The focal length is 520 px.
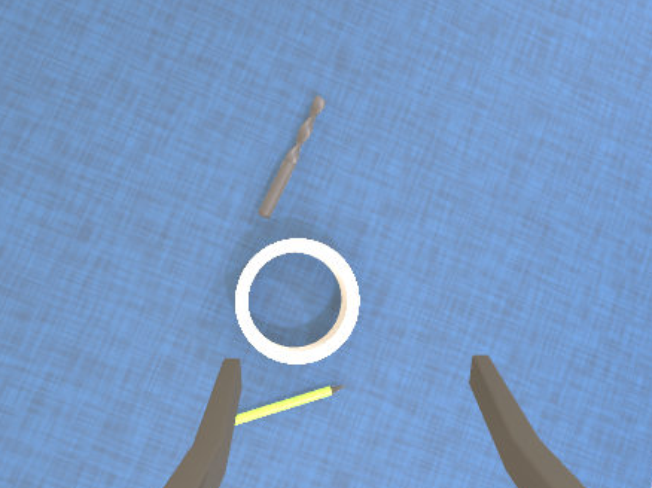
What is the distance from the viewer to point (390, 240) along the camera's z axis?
43.2 cm

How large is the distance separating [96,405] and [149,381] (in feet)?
0.137

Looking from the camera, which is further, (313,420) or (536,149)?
(536,149)

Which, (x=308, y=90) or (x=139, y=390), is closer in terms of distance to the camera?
(x=139, y=390)

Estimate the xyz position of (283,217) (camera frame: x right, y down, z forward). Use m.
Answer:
(-0.035, -0.021, 0.419)

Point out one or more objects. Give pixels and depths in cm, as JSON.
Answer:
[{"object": "pen", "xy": [286, 403], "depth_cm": 40.2}]

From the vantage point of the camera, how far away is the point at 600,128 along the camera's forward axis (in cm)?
47.2

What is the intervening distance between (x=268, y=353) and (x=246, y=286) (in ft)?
0.173

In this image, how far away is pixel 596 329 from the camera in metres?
0.457

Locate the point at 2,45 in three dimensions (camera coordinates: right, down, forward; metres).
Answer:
(-0.250, -0.154, 0.392)

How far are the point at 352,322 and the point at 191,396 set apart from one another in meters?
0.136

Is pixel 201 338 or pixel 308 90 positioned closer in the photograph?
pixel 201 338

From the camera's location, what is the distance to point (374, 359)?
42.3cm

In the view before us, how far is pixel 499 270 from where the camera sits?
1.463 ft

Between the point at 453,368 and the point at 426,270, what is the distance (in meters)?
0.084

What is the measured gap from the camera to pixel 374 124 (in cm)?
43.7

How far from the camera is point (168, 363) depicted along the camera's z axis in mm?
396

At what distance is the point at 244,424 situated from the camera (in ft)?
1.321
